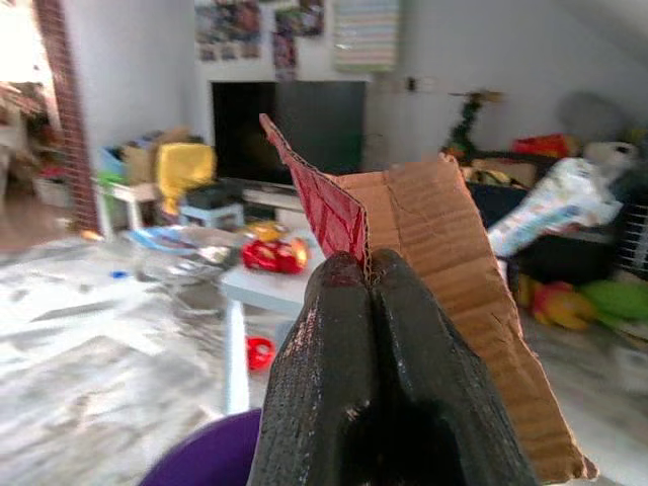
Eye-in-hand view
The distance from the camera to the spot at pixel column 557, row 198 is 132.6 cm.
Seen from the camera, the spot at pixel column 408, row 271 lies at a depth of 8.1 cm.
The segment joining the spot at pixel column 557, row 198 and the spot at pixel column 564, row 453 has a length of 142.6 cm.
